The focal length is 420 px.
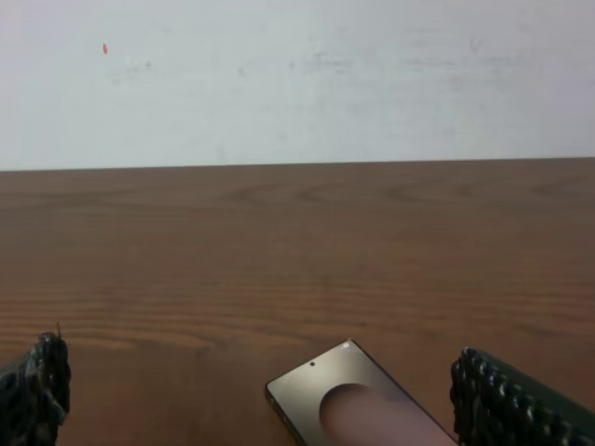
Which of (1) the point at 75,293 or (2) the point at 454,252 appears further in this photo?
(2) the point at 454,252

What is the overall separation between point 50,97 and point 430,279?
1.722ft

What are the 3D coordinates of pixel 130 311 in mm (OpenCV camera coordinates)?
(-143, 76, 344)

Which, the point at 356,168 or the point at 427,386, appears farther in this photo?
the point at 356,168

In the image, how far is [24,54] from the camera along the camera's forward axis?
503mm

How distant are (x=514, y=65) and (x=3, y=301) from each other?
672 mm

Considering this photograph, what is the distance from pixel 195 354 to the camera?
307 millimetres

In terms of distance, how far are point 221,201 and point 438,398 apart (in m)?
0.331

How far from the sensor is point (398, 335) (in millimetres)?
332

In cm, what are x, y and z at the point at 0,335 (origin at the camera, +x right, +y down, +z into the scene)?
(-23.9, 9.1, 31.4)

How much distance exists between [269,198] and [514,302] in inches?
11.36

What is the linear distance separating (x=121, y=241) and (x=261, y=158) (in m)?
0.249

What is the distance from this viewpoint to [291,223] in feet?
1.548

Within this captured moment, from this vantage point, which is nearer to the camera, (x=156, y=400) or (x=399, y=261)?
(x=156, y=400)

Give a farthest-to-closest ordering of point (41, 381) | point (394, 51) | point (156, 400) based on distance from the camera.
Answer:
point (394, 51) → point (156, 400) → point (41, 381)

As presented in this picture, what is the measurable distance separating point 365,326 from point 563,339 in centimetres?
15.3

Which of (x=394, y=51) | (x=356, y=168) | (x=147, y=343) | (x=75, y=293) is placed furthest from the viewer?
(x=356, y=168)

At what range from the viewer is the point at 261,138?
592mm

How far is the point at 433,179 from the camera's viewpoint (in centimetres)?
58.5

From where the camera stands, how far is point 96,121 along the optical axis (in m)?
0.554

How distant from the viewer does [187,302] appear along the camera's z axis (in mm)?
356

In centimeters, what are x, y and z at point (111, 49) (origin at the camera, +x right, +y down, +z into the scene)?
(-23.8, -22.3, 51.3)

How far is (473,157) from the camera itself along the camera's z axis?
0.651 m
